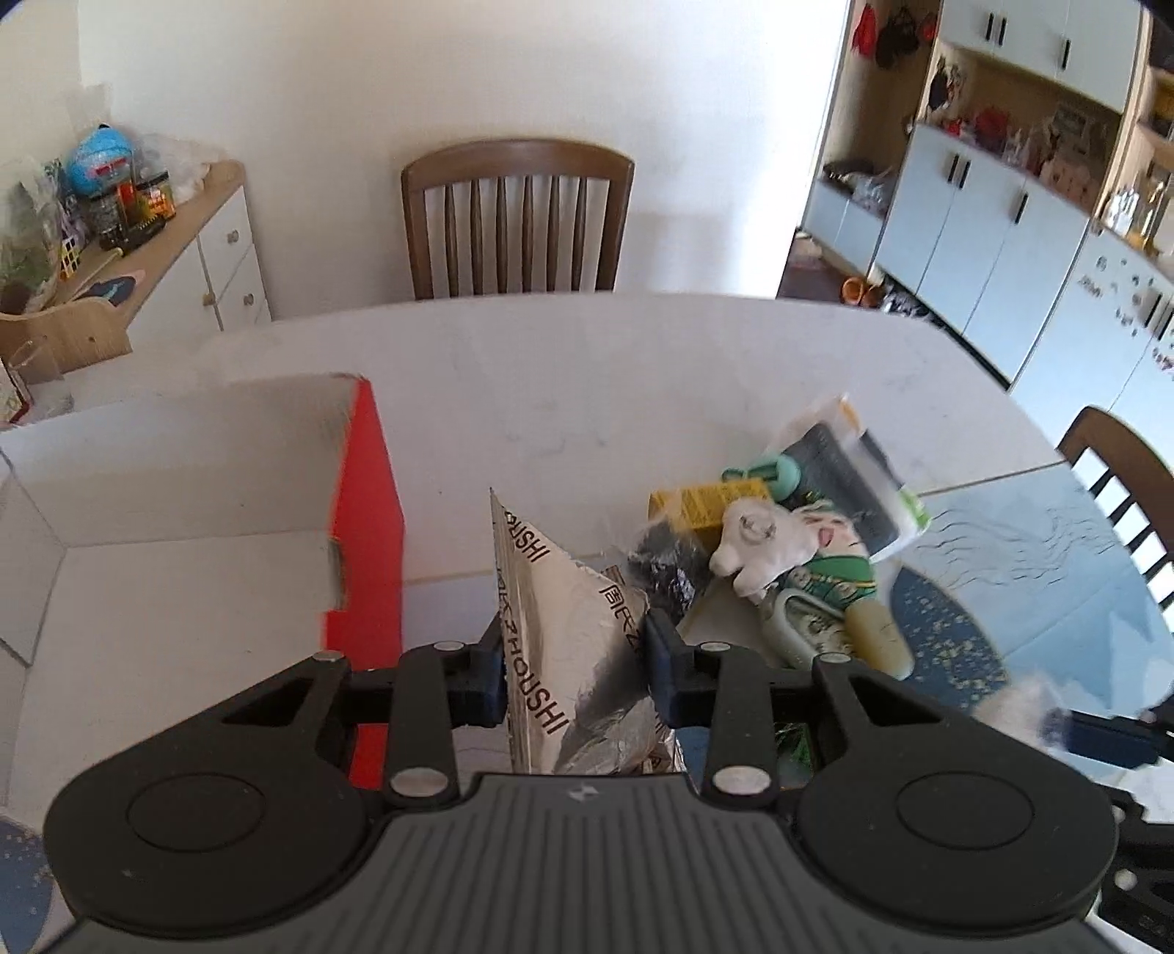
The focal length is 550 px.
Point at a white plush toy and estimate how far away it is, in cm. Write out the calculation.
Location: (768, 541)
Opposite edges: (722, 525), (790, 570)
Size in pixels = √((790 - 722)² + (570 - 525)²) = 82 px
True size ≈ 4.3 cm
Distance = focal length · true size / size in pixels = 550 · 4.3 / 82 = 28.8 cm
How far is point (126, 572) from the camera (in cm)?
26.5
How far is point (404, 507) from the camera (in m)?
0.329
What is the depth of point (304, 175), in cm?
86.1
